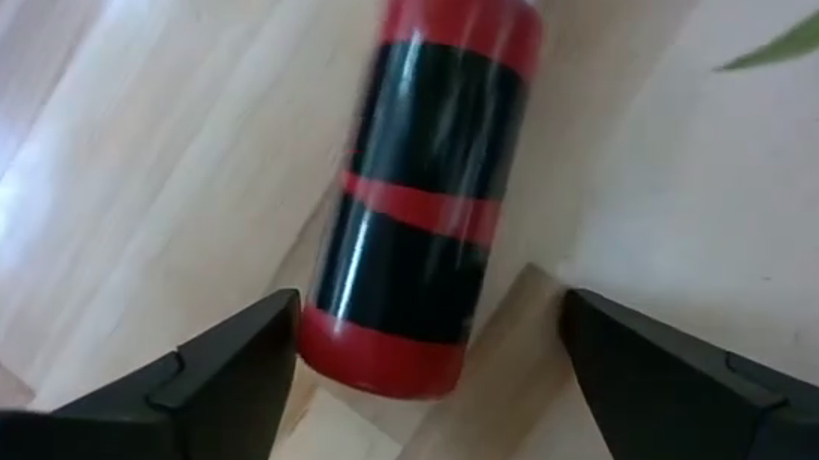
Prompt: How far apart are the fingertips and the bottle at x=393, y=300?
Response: Around 2.8 centimetres

